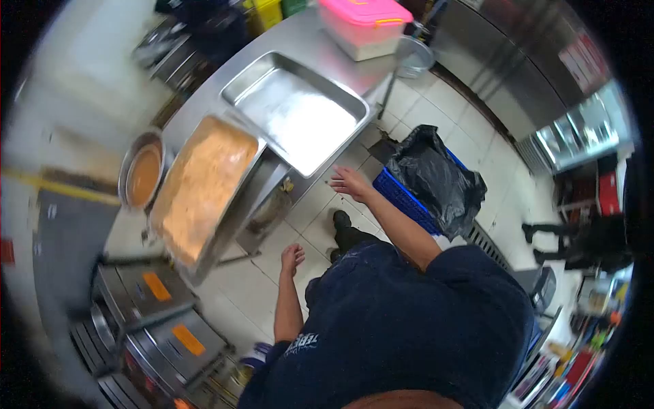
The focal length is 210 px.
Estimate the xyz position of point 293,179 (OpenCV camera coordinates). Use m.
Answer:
(-0.155, -0.165, 1.277)

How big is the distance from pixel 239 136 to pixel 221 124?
104 millimetres

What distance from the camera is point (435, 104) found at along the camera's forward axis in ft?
4.794

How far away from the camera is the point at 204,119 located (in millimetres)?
692

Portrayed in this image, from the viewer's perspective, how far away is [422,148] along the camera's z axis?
3.637 ft

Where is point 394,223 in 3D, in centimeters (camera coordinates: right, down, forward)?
(18.2, 4.2, 48.2)

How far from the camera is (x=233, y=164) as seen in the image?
27.02 inches

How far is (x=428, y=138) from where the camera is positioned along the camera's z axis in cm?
109.7

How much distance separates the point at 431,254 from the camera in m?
0.400

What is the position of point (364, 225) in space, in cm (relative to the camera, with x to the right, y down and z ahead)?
(31.0, 12.8, 140.4)

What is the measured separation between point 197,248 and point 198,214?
0.126 metres

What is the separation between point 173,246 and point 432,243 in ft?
2.818

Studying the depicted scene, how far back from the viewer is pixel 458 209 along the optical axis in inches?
39.46

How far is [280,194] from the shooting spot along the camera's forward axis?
127.6 cm

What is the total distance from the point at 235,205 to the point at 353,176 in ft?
1.304

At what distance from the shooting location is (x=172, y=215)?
27.77 inches

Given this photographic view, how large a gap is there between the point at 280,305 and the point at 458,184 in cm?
111.5

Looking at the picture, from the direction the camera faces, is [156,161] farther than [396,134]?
No

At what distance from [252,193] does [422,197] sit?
2.864 feet
